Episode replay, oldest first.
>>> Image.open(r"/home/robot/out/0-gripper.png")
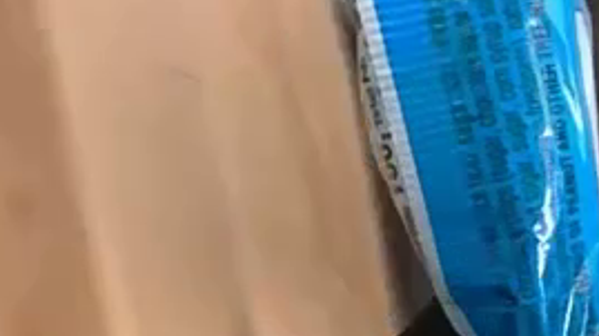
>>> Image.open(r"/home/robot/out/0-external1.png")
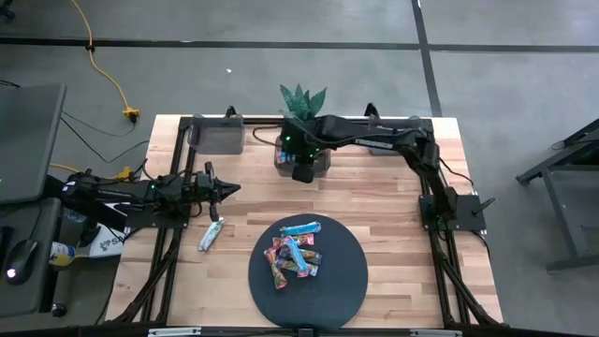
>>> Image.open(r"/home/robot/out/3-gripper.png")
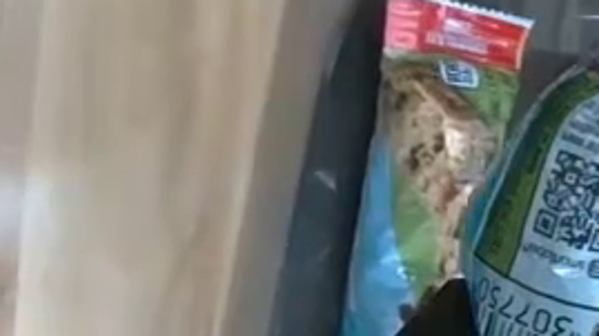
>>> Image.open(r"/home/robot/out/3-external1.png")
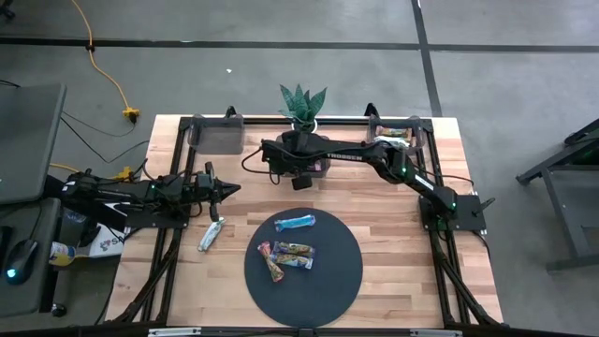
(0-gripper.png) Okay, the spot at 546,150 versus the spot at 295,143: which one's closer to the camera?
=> The spot at 546,150
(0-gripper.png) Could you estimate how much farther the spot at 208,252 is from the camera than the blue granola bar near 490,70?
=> 167 millimetres
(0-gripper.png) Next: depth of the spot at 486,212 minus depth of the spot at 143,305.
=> -168 millimetres
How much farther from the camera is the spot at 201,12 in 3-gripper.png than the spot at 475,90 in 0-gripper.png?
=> 88 millimetres
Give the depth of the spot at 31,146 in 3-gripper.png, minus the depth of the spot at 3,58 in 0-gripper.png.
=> -82 millimetres
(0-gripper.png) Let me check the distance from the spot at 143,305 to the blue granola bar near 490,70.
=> 190 millimetres
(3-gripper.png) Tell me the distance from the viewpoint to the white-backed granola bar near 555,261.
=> 78 millimetres
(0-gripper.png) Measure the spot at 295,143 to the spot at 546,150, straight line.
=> 170 millimetres
